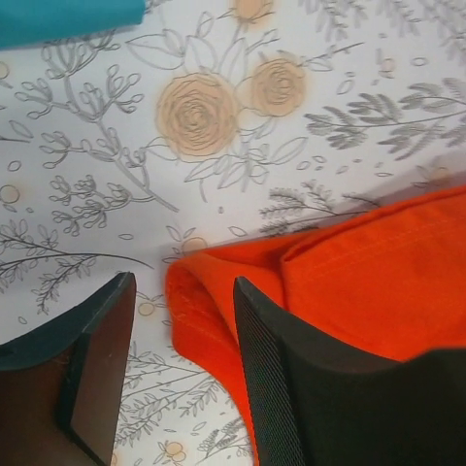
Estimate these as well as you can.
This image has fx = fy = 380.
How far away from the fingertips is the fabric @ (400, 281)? 130 mm.
